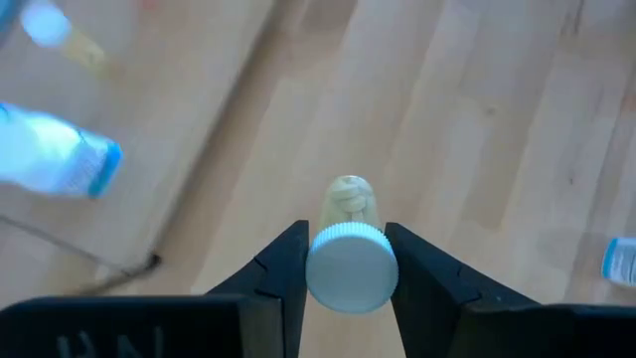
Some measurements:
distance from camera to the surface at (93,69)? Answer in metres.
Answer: 0.295 metres
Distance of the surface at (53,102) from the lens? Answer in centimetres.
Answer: 28.7 centimetres
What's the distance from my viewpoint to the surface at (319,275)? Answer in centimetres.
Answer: 8.3 centimetres
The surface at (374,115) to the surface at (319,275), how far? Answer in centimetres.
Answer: 29.8 centimetres
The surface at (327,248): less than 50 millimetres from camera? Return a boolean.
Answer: False
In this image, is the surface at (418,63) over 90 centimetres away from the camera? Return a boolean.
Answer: False
